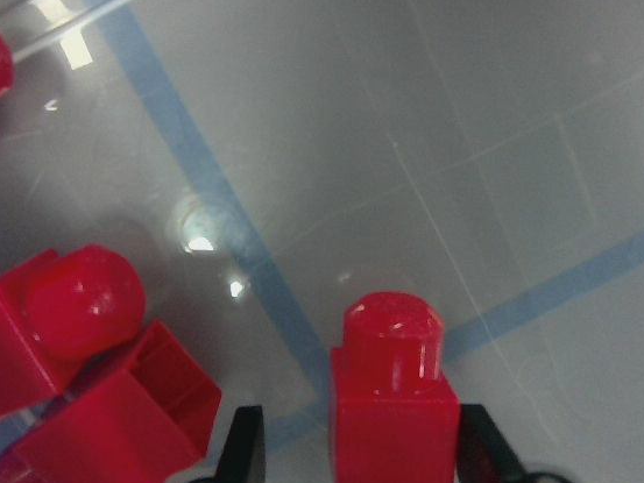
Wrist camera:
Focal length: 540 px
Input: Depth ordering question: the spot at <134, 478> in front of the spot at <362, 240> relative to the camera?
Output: yes
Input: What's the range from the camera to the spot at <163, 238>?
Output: around 156 mm
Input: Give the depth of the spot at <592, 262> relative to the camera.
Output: around 168 mm
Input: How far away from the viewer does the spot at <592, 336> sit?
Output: around 174 mm
